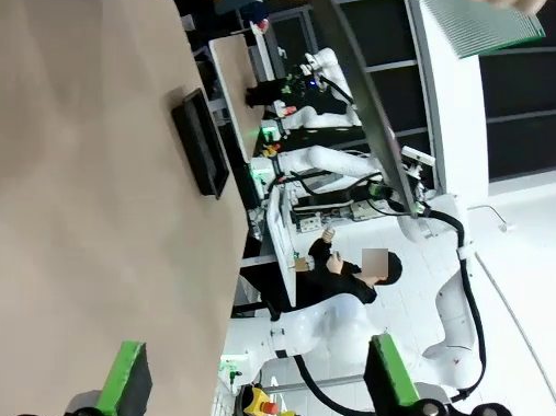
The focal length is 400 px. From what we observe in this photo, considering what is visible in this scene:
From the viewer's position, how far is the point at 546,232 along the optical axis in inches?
149.56

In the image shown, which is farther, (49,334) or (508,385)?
(508,385)

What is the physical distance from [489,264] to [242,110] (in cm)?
315.4

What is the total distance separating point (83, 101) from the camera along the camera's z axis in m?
0.373

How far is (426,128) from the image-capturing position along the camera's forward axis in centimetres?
483.0

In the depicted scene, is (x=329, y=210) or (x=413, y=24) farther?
(x=329, y=210)

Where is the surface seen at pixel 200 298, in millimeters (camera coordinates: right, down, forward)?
(-117, 135, 579)

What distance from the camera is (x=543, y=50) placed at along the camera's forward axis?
385.4cm

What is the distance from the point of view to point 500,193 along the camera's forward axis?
4630 millimetres

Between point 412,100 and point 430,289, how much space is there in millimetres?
2327

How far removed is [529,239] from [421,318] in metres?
1.590

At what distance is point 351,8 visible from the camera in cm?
416.9

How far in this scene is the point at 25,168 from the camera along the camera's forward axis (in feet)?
0.884

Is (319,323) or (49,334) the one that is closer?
(49,334)

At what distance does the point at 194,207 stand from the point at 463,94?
4483mm

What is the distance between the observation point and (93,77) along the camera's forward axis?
398 mm

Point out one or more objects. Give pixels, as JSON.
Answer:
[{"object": "PCB", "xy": [481, 23]}]

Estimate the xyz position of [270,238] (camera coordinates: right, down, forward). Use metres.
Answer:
(-0.041, 0.164, 2.171)
